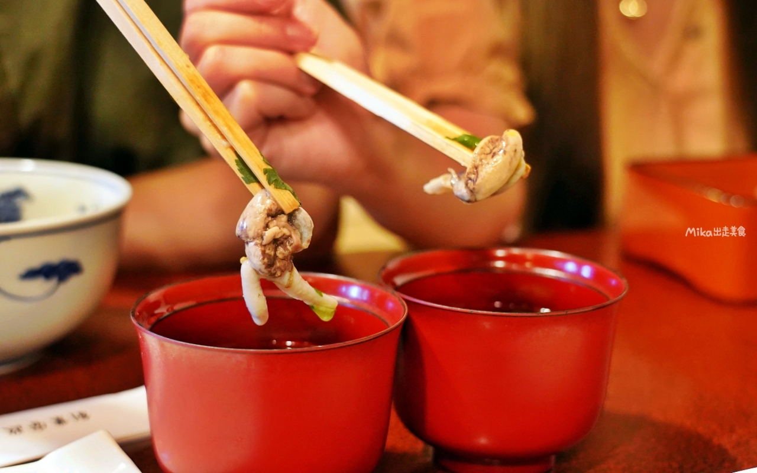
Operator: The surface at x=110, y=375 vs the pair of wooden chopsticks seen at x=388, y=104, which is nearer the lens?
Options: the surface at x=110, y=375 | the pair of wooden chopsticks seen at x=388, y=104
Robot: the pair of wooden chopsticks seen at x=388, y=104
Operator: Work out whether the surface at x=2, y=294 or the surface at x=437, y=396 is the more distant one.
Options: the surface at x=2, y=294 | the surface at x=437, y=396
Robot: the surface at x=2, y=294
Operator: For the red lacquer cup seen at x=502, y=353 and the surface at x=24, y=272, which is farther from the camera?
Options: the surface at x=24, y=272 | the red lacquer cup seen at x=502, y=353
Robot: the surface at x=24, y=272
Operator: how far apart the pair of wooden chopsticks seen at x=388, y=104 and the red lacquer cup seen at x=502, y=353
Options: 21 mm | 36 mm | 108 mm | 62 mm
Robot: 108 mm
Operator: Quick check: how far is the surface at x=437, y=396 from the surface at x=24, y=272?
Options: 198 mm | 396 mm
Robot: 198 mm
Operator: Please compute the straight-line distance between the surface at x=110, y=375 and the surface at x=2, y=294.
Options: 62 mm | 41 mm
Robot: 62 mm
